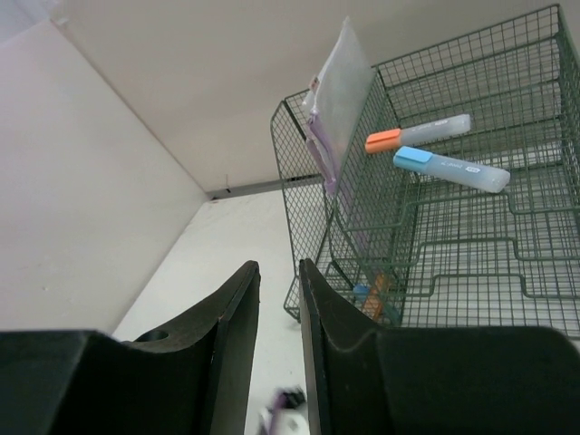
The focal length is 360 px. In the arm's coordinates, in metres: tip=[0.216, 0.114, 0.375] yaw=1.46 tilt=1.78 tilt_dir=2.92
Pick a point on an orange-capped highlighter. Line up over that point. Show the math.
Orange-capped highlighter: pixel (417, 136)
Spot straight below the gripper: below the picture
Error right in the picture ~ 0.100 m
Error up in the picture ~ 0.263 m
Picture right, in the arm's axes = (cos(yaw), sin(yaw)) = (cos(1.46), sin(1.46)) = (0.111, 0.994)
Picture up, in the arm's axes = (-sin(yaw), cos(yaw)) = (-0.994, 0.111)
Move = error right * picture right + error up * picture up = 0.100 * (0.111, 0.994) + 0.263 * (-0.994, 0.111) = (-0.250, 0.129) m
Goal = tip + move = (0.216, 0.114) + (-0.250, 0.129) = (-0.034, 0.243) m
Distance to move = sqrt((-0.250)**2 + 0.129**2) = 0.281 m
Lined up already (within 0.02 m)? 0.281 >= 0.02, so no
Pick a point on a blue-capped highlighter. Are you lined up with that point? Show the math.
Blue-capped highlighter: pixel (449, 168)
Spot straight below the gripper: below the picture
Error right in the picture ~ 0.109 m
Error up in the picture ~ 0.193 m
Picture right, in the arm's axes = (cos(yaw), sin(yaw)) = (cos(1.46), sin(1.46)) = (0.111, 0.994)
Picture up, in the arm's axes = (-sin(yaw), cos(yaw)) = (-0.994, 0.111)
Move = error right * picture right + error up * picture up = 0.109 * (0.111, 0.994) + 0.193 * (-0.994, 0.111) = (-0.180, 0.130) m
Goal = tip + move = (0.216, 0.114) + (-0.180, 0.130) = (0.036, 0.244) m
Distance to move = sqrt((-0.180)**2 + 0.130**2) = 0.222 m
Lined up (within 0.02 m)? 0.222 >= 0.02, so no
